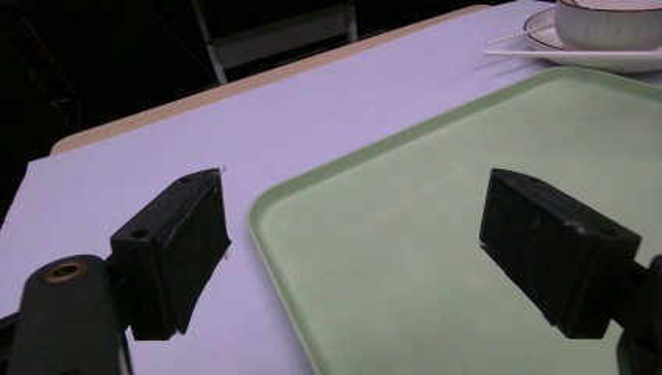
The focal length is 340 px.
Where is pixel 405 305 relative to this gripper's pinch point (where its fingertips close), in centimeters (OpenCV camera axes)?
(3.3, 6.6, 8.5)

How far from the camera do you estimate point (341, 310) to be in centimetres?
20.0

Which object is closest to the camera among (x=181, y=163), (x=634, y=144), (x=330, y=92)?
(x=634, y=144)

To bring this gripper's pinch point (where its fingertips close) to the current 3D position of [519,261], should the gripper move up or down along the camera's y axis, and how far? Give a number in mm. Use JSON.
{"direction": "down", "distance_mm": 18}

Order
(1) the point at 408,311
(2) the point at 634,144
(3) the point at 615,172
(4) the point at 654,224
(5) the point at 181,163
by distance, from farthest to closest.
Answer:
(5) the point at 181,163, (2) the point at 634,144, (3) the point at 615,172, (4) the point at 654,224, (1) the point at 408,311

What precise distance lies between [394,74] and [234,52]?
128.7 cm

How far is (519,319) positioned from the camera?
0.182 metres

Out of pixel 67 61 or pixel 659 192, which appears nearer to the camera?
pixel 659 192

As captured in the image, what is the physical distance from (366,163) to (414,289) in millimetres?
130

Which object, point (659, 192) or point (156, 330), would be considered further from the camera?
point (659, 192)

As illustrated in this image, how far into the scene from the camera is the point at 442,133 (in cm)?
32.0

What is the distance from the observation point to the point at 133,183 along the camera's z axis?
334 mm

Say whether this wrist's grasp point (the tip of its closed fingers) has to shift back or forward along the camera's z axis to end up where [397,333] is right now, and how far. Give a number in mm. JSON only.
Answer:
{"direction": "forward", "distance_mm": 74}

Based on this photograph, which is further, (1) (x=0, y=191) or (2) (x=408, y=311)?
(1) (x=0, y=191)

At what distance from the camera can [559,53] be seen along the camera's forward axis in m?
0.360

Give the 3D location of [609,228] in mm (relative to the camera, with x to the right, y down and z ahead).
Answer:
(59, 9, 71)

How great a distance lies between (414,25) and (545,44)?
30.8 centimetres

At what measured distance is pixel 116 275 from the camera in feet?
0.232

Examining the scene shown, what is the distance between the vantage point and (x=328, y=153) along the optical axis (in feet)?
1.068

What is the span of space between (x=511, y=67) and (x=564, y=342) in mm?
342

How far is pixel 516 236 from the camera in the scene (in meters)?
0.091

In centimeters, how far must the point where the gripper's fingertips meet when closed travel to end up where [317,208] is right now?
15.8

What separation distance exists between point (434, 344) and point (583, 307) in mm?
120

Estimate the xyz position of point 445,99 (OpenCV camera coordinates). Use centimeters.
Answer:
(12.6, -9.8, 37.3)

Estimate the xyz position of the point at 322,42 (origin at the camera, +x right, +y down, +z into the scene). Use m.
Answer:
(-0.040, -0.657, 1.534)

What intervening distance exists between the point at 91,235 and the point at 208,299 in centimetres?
14.2

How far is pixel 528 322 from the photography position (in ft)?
0.591
